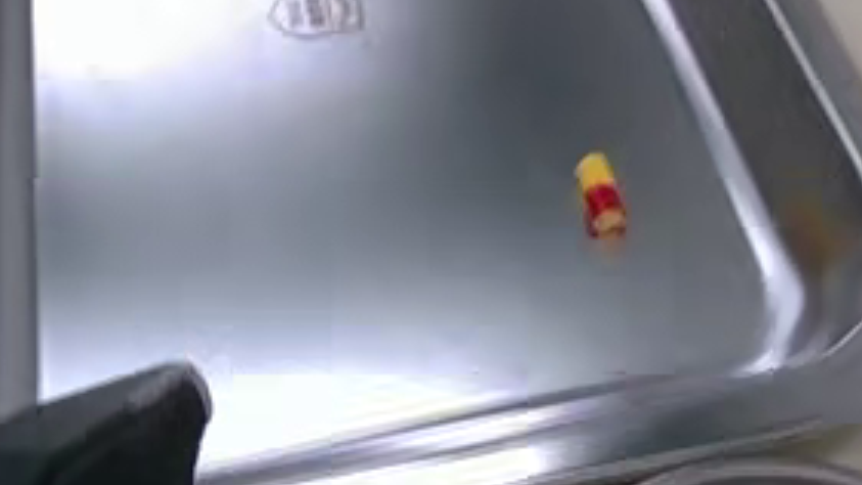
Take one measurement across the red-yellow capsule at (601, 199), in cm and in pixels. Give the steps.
Real size ~ 2.1 cm
Endpoints: (593, 151), (609, 239)
Size in the image = sqrt((609 - 593)**2 + (239 - 151)**2) = 89 px
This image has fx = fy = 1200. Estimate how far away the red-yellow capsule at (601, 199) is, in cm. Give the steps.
Depth = focal length * real size / size in the image = 1200 * 2.1 / 89 = 28.3 cm
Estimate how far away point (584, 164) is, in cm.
26.9
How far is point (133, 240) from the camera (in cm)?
26.3
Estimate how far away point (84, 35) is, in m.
0.30
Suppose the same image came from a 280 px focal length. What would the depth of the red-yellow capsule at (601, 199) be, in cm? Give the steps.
Depth = focal length * real size / size in the image = 280 * 2.1 / 89 = 6.6 cm
